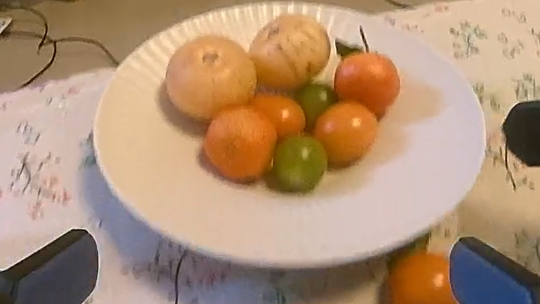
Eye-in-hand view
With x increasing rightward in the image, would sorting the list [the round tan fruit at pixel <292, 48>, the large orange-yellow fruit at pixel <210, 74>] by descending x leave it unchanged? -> yes
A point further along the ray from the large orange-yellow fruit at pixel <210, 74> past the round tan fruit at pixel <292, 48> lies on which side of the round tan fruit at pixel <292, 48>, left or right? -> right
